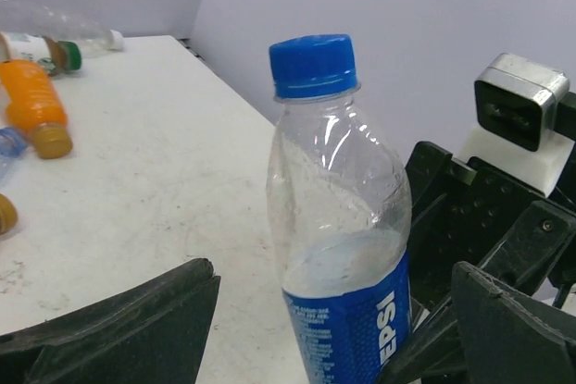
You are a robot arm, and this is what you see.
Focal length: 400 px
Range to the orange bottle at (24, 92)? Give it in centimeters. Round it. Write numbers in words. Forty-seven centimetres
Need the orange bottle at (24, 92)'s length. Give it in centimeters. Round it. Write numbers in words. Twelve centimetres
